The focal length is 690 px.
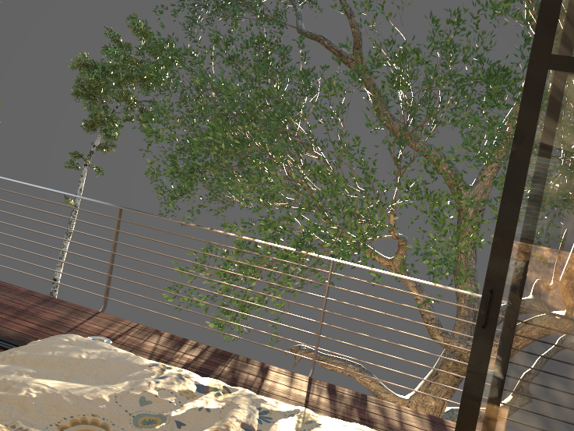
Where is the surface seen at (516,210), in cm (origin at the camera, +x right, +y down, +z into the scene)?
(100, -2, 293)

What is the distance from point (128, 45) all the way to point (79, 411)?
22883mm

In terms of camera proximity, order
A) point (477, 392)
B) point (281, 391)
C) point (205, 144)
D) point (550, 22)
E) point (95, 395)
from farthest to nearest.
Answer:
1. point (205, 144)
2. point (281, 391)
3. point (477, 392)
4. point (550, 22)
5. point (95, 395)

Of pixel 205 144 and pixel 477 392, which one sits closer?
pixel 477 392

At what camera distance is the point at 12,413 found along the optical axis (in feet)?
6.62

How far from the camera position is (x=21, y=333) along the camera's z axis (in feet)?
14.3

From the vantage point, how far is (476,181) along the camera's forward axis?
472 inches

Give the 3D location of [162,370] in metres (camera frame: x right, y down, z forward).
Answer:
(-0.45, 0.56, 2.54)

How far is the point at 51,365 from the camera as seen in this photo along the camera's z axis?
8.02ft

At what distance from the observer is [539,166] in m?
2.88

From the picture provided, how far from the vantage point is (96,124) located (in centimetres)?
2444

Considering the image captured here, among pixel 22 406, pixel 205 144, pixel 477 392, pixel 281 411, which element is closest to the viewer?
pixel 22 406

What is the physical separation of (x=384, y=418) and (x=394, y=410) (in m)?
0.18

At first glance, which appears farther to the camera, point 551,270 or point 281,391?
point 281,391

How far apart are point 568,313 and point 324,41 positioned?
9.60 metres

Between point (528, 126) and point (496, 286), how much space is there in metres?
0.71

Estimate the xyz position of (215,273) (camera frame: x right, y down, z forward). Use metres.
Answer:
(-0.91, 0.73, 8.92)

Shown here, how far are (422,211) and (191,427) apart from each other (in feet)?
18.1

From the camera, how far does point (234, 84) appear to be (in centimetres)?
755

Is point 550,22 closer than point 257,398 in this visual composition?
No

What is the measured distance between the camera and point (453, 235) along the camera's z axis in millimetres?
7353

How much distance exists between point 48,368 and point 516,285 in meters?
1.89

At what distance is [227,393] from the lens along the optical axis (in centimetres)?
245
